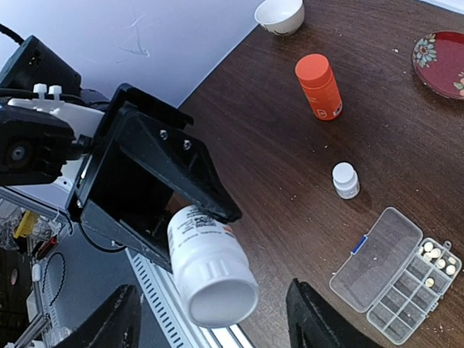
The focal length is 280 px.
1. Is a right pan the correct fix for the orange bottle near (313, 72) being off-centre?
yes
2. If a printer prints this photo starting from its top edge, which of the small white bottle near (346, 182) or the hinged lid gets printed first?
the small white bottle
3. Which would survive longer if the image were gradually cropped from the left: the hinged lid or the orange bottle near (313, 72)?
the hinged lid
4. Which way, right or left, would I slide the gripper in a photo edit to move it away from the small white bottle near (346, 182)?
left
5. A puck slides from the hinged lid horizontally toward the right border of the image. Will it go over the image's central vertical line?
no
